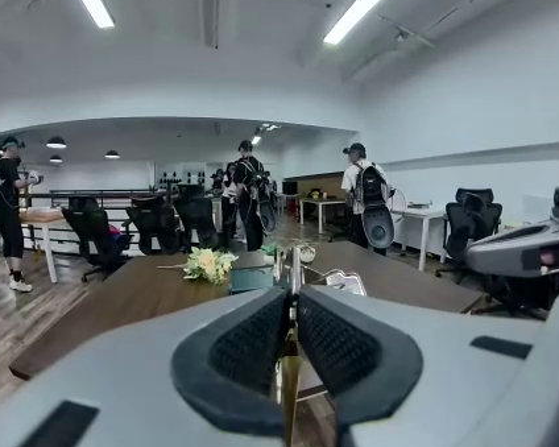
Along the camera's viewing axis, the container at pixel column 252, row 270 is 26 in out.
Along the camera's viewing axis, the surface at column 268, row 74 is 103 in out.
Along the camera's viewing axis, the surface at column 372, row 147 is 122 in out.
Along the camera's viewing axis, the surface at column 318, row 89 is 113 in out.
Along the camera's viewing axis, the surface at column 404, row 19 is 52 in out.
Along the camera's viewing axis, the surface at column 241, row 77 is 100 in out.
